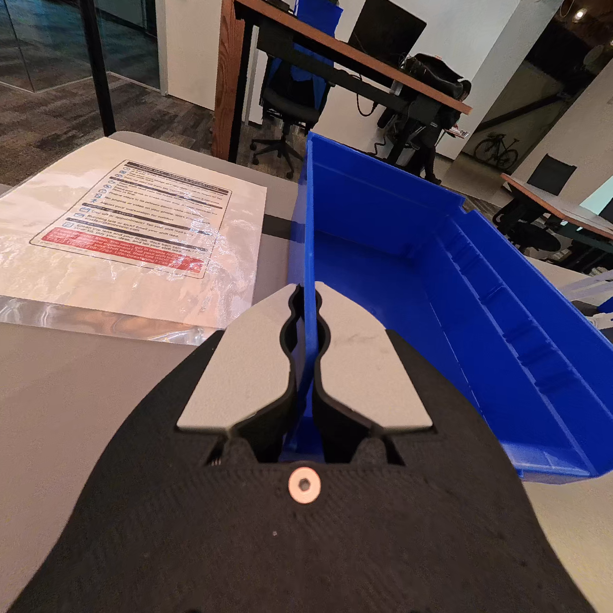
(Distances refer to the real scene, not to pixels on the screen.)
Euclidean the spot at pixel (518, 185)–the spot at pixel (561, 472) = 276 centimetres
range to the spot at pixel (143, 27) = 398 centimetres
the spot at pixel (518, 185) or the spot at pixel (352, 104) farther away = the spot at pixel (352, 104)
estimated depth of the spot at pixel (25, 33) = 183 centimetres
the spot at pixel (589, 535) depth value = 19 centimetres
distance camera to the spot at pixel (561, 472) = 14 centimetres
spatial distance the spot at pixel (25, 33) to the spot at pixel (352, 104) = 337 centimetres
